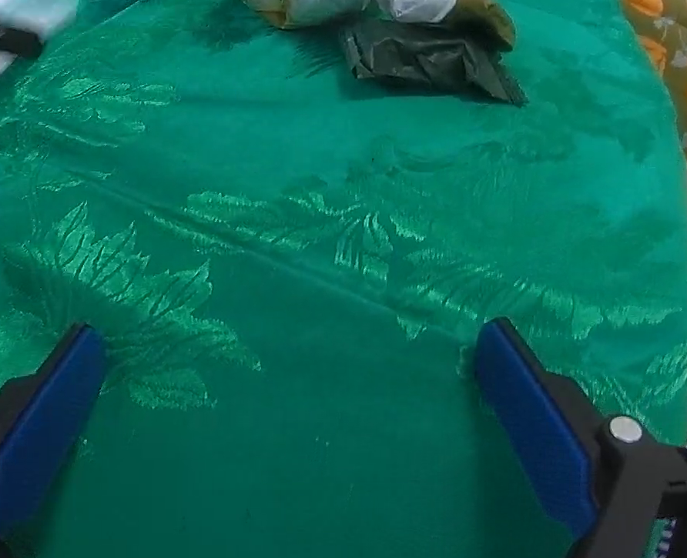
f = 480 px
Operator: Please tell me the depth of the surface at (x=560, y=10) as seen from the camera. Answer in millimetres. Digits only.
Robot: 253
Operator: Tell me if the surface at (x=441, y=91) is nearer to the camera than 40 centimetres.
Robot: yes
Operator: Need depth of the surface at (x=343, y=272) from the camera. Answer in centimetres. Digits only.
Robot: 12.8
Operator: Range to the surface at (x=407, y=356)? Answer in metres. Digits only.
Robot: 0.115
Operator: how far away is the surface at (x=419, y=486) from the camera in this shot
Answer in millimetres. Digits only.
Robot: 97
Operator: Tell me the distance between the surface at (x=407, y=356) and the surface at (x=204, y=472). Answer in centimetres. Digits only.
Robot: 5.4
